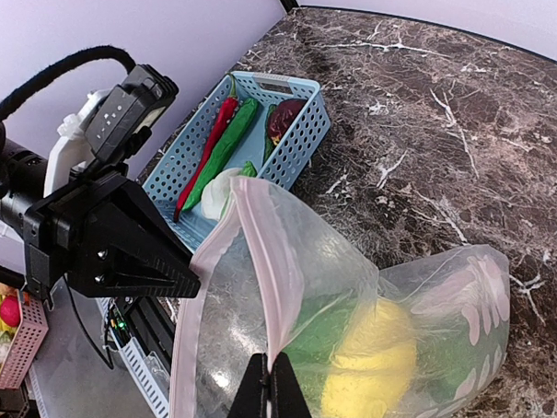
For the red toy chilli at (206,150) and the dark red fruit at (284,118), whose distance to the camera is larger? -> the red toy chilli
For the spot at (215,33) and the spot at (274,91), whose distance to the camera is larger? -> the spot at (215,33)
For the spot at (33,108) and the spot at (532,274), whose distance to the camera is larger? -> the spot at (33,108)
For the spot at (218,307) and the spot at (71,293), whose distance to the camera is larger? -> the spot at (71,293)
